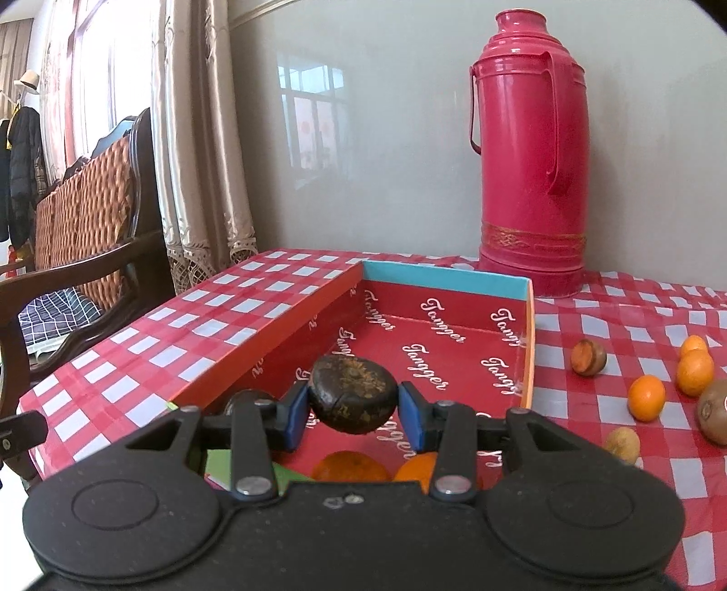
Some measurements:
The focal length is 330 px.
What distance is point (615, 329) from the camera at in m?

0.267 meters.

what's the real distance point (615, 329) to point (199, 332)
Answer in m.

0.442 meters.

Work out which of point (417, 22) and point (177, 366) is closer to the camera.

Point (177, 366).

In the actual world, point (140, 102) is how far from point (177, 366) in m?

1.141 meters.

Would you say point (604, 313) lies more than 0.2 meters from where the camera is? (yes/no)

Yes.

